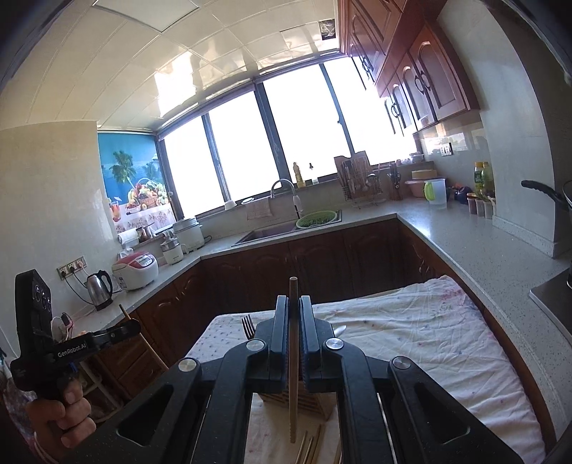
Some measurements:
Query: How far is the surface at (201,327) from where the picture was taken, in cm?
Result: 142.7cm
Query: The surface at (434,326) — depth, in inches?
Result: 15.3in
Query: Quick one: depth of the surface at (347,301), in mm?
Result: 602mm
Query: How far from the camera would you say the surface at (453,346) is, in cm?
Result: 31.4cm
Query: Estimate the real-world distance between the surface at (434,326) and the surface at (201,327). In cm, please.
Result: 147.9cm
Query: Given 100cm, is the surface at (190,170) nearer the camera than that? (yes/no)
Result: no
